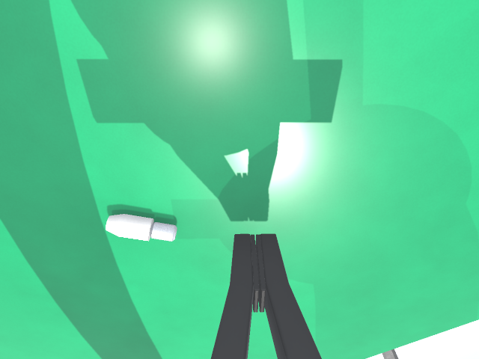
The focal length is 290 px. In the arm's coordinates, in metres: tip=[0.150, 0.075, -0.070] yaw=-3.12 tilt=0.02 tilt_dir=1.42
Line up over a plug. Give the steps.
Plug: pixel (140, 228)
Going straight down, the gripper lands at: (253, 222)
Error right in the image: about -0.062 m
Error up in the image: about 0.005 m, ignoring height (the point only appears below the landing spot because of the viewpoint)
Image right, in the arm's axes = (cos(yaw), sin(yaw)) = (cos(-3.12), sin(-3.12)) = (-1.000, -0.022)
Image up, in the arm's axes = (-sin(yaw), cos(yaw)) = (0.022, -1.000)
Move = error right * image right + error up * image up = -0.062 * (-1.000, -0.022) + 0.005 * (0.022, -1.000) = (0.062, -0.004) m
Goal = tip + move = (0.150, 0.075) + (0.062, -0.004) = (0.212, 0.071) m
Length of the move = sqrt(0.062^2 + (-0.004)^2) = 0.062 m
Already lined up (within 0.02 m)? 0.062 >= 0.02, so no
